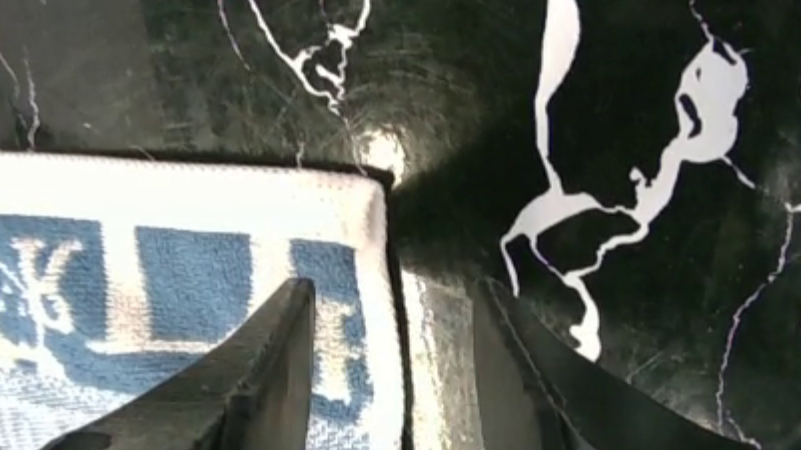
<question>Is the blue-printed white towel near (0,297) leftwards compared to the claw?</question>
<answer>Yes.</answer>
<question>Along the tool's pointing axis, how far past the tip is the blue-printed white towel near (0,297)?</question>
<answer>0.030 m ahead.</answer>
